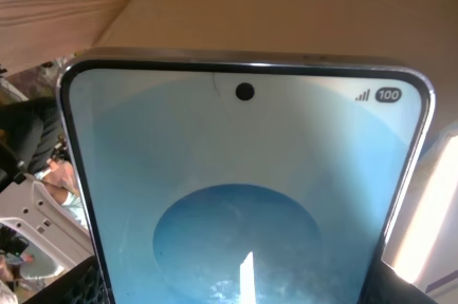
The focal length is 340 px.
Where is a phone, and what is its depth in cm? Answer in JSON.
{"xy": [245, 150], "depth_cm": 7.4}
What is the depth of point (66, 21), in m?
0.617
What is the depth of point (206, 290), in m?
0.094
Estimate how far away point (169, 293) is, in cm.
9.5
